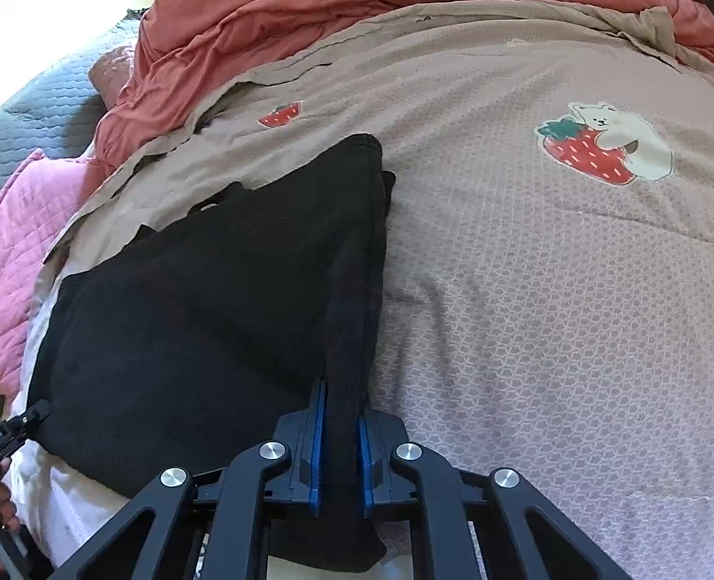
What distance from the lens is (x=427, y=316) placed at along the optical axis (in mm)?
137

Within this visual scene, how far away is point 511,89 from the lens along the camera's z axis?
0.195 meters

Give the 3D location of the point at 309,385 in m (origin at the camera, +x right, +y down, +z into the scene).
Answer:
(-0.020, 0.040, 0.128)

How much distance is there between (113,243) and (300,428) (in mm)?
436

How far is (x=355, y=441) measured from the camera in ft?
0.296

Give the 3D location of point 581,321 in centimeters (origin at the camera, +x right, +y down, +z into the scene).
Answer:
(9.1, 1.1, 10.5)

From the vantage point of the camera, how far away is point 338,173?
0.172 metres

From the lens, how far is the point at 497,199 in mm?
152

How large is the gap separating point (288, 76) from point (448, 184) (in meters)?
0.340

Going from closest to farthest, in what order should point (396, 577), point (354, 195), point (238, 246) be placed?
point (396, 577)
point (354, 195)
point (238, 246)

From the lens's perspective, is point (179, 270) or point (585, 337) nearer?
point (585, 337)

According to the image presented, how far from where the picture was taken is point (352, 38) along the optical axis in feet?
1.077

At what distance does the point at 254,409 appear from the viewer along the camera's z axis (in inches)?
5.09

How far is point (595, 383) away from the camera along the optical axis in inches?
3.57

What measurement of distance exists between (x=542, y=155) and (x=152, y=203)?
421mm

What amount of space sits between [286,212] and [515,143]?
14.8cm

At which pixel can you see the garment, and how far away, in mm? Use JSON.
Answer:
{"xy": [197, 322], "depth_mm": 163}

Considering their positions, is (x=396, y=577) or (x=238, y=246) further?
(x=238, y=246)
